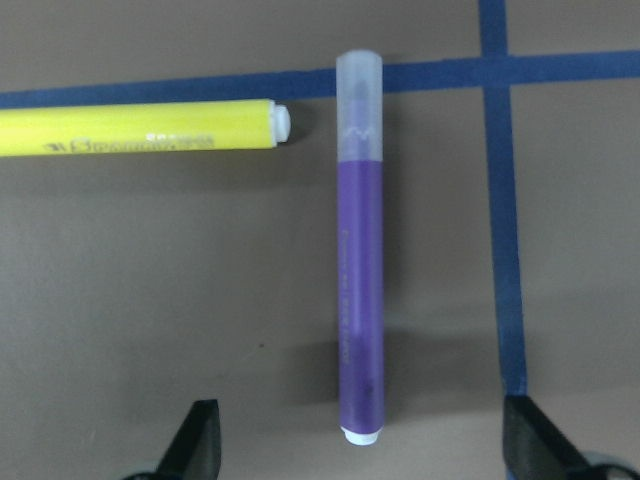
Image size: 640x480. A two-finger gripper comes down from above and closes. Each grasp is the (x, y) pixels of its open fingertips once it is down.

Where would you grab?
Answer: [[306, 254], [411, 253]]

